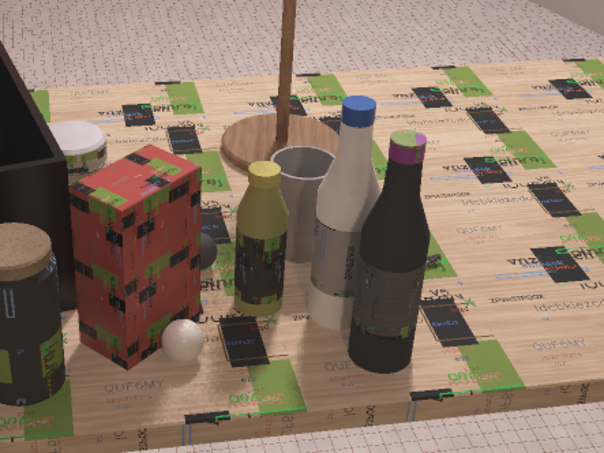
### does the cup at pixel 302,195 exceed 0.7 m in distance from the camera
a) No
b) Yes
b

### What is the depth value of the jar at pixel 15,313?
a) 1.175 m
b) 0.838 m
b

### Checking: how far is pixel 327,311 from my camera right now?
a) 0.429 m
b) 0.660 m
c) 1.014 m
c

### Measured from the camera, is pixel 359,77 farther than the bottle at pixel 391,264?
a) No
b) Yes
b

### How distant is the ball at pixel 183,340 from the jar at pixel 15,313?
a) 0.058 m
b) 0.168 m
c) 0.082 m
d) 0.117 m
b

